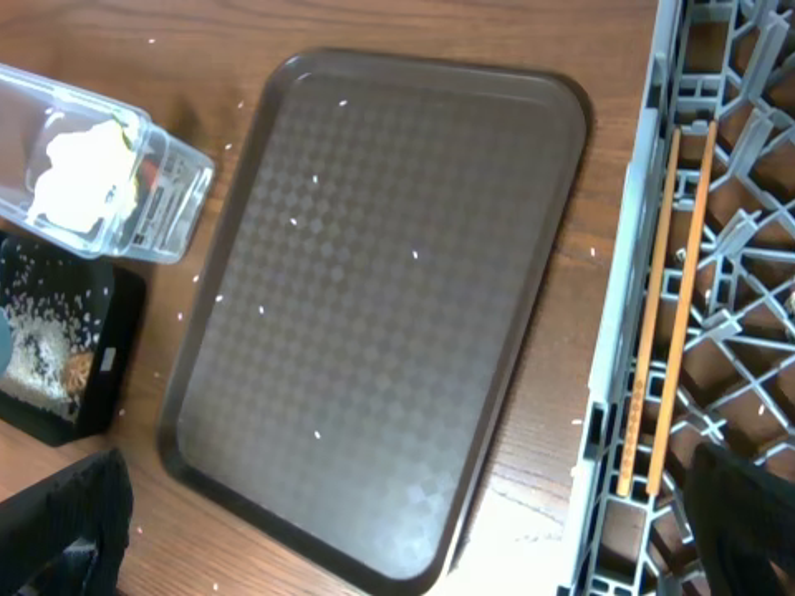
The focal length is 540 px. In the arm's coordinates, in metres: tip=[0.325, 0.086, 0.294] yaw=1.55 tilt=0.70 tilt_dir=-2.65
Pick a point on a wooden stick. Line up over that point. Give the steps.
Wooden stick: pixel (713, 126)
Where the gripper would land: (580, 416)
Error right in the image: about 0.093 m
Error up in the image: about 0.186 m
Image right, in the arm's axes = (cos(yaw), sin(yaw)) = (cos(1.55), sin(1.55)) = (0.021, 1.000)
Image up, in the arm's axes = (-sin(yaw), cos(yaw)) = (-1.000, 0.021)
Move = error right * image right + error up * image up = 0.093 * (0.021, 1.000) + 0.186 * (-1.000, 0.021) = (-0.184, 0.097) m
Target = tip + move = (0.325, 0.086) + (-0.184, 0.097) = (0.141, 0.183) m
Distance to move = sqrt((-0.184)^2 + 0.097^2) = 0.208 m
Lined up before moving (within 0.02 m)? 0.208 >= 0.02, so no
